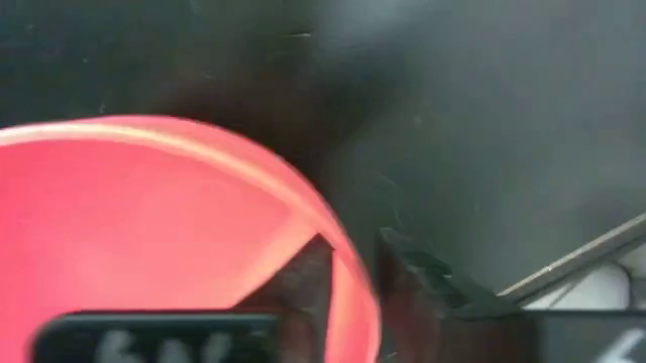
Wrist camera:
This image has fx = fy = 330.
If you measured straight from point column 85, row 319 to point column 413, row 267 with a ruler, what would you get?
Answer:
~62 millimeters
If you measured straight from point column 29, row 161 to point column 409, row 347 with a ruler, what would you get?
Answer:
~129 millimeters
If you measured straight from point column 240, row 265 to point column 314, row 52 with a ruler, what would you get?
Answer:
~100 millimeters
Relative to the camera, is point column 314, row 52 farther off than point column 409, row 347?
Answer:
Yep
